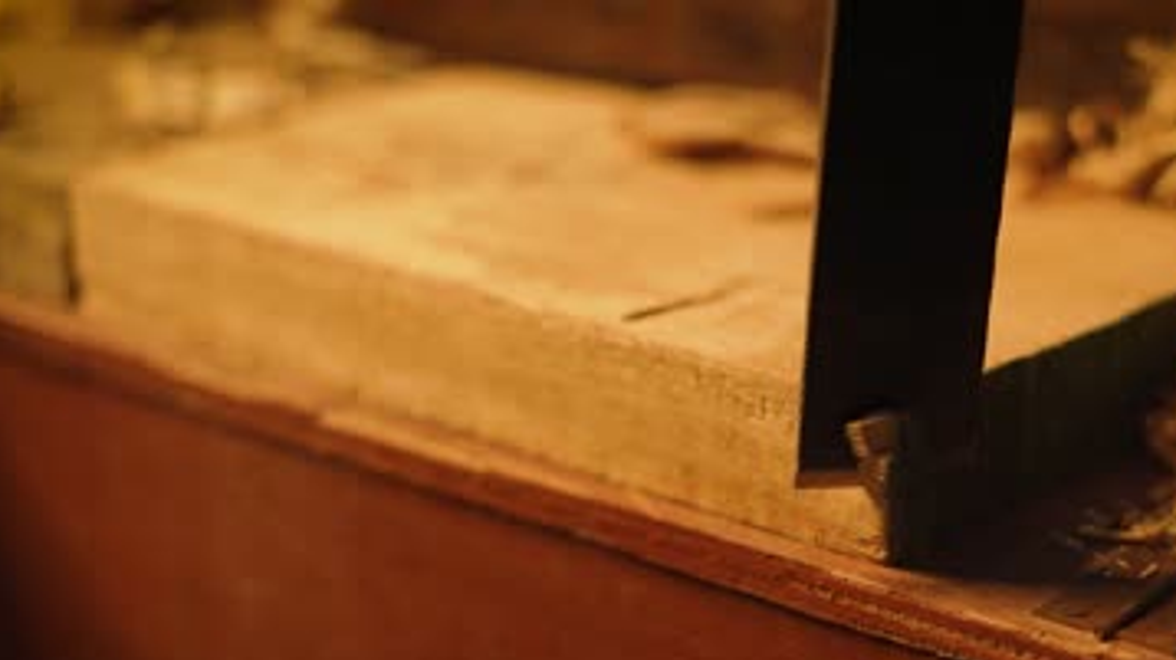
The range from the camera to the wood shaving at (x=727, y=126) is 894 mm.
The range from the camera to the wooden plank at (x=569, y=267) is 778 mm.
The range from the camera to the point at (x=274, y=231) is 795 mm.
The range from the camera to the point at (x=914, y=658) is 687 mm.
